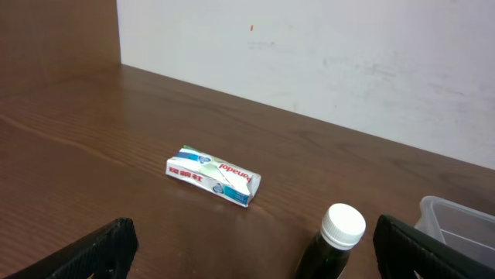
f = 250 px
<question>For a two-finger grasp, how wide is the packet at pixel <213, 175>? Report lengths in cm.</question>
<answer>4.6</answer>
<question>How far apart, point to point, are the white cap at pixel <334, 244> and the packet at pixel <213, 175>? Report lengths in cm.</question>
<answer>18.0</answer>
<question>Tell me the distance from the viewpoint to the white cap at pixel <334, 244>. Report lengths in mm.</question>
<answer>184</answer>
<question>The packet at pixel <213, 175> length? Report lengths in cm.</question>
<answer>12.5</answer>
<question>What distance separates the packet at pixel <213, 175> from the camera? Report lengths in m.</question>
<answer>0.324</answer>
